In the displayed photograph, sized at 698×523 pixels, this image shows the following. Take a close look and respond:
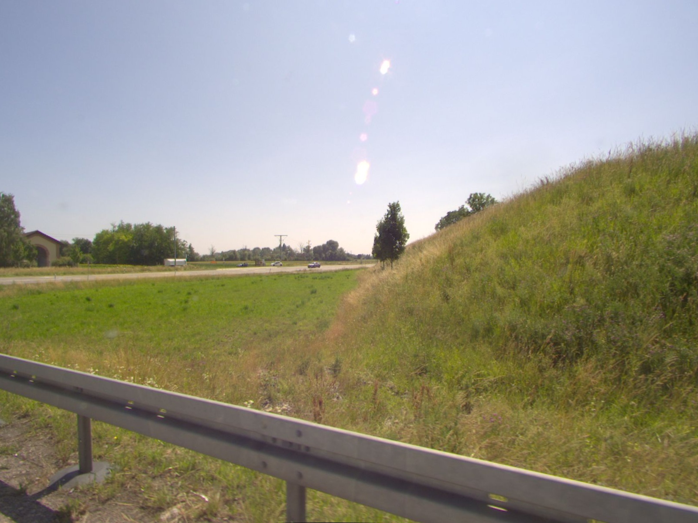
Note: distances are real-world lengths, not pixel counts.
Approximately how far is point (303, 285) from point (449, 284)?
1633 inches

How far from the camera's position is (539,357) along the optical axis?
8.96 metres

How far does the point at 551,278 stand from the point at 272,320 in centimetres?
1747

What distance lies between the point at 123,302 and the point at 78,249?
5410cm

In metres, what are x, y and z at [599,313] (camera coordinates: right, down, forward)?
(5.19, 1.03, 9.16)

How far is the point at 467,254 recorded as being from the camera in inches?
679

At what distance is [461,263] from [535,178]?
18.8ft

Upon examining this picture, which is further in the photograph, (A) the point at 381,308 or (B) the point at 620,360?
(A) the point at 381,308

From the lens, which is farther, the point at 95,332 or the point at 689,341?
the point at 95,332

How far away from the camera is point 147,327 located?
2243 cm

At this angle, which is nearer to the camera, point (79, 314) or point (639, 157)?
point (639, 157)

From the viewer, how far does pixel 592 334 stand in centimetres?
879

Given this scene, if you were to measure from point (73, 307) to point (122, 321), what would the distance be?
11232 mm

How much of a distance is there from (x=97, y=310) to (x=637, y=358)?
30.9 m

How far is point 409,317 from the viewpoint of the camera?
47.8 ft

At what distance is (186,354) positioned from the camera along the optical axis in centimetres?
1631

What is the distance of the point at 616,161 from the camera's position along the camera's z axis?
1559cm

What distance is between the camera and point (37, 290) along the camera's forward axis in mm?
42209

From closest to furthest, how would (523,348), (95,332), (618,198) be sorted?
(523,348) < (618,198) < (95,332)

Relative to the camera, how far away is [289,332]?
71.0 ft

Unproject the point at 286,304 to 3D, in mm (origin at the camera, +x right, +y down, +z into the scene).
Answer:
(-5055, 3372, 34340)

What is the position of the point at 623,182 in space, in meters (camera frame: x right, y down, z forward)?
(8.39, -2.31, 13.62)

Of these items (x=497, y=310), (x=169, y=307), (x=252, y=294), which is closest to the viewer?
(x=497, y=310)
